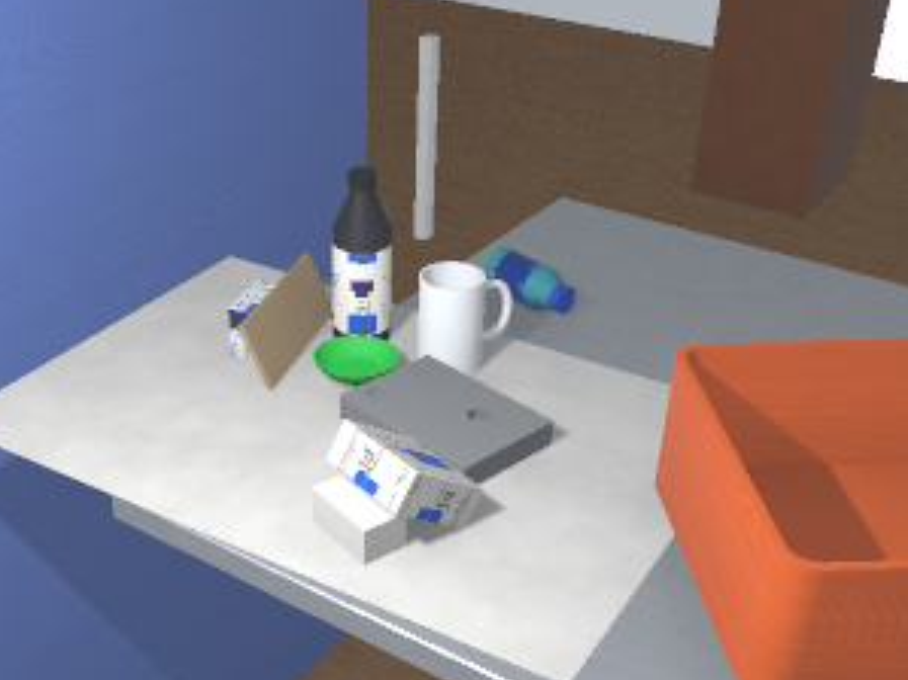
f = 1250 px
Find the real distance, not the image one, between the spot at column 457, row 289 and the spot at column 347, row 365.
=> approximately 14.4 centimeters
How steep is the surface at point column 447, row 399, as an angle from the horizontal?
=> approximately 0°
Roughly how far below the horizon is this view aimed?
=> approximately 29°
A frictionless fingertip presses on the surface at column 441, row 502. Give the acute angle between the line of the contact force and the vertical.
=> approximately 90°
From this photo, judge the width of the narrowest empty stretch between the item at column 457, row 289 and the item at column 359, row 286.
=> approximately 4.5 centimeters
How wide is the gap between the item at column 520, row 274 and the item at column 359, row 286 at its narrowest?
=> approximately 13.7 centimeters
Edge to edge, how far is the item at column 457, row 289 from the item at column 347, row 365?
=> approximately 2.2 centimeters
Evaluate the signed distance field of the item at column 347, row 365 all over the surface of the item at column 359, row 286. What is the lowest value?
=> approximately 1.1 centimeters
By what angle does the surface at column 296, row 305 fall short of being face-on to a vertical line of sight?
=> approximately 65°
